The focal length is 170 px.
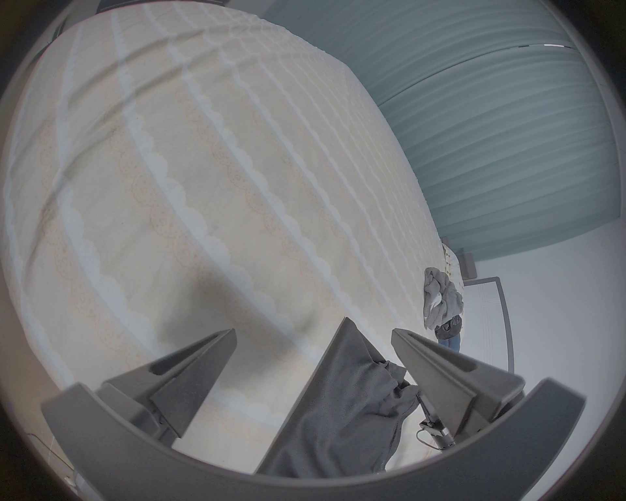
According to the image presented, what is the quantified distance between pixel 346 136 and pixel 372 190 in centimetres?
13.5

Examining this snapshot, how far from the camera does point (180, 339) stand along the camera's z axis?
9.0cm

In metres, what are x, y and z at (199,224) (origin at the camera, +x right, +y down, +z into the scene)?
(-0.087, -0.020, 0.116)

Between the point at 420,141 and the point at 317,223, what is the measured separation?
147.1 centimetres

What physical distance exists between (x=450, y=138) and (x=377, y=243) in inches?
55.36

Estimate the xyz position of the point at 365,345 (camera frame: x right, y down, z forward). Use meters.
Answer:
(0.075, 0.132, 0.211)

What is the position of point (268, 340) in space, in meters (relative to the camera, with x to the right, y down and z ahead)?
(-0.037, 0.078, 0.135)

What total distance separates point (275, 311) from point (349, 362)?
4.56 inches

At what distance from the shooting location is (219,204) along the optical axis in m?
0.130

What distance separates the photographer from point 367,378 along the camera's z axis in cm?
19.1

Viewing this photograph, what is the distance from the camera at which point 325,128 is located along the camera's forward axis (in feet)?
0.909

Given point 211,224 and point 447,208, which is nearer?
point 211,224

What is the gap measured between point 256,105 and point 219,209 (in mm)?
163

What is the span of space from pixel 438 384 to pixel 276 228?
0.164 metres

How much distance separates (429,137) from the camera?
1.005 meters

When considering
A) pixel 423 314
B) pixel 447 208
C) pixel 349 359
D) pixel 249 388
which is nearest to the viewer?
pixel 249 388

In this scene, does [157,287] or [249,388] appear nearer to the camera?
[157,287]

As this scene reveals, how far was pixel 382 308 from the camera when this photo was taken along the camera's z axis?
27.5 cm

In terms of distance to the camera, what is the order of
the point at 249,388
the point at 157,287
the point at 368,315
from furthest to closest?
the point at 368,315 > the point at 249,388 > the point at 157,287

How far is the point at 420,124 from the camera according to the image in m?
0.980

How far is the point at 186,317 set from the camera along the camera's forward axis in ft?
0.319

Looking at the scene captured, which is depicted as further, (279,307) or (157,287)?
(279,307)

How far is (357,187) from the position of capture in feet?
0.990
